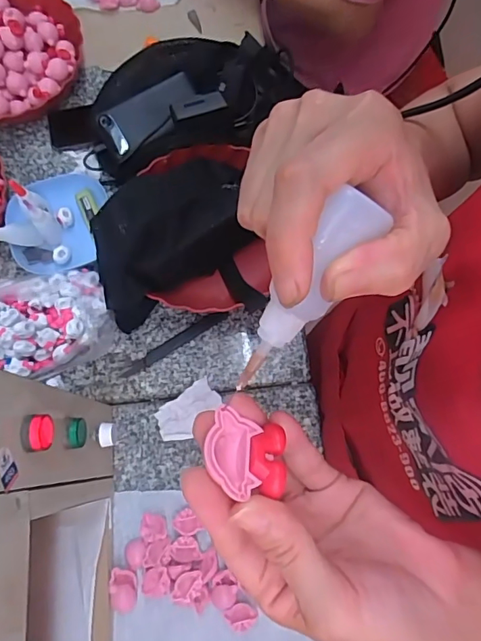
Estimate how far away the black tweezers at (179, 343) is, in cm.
61.4
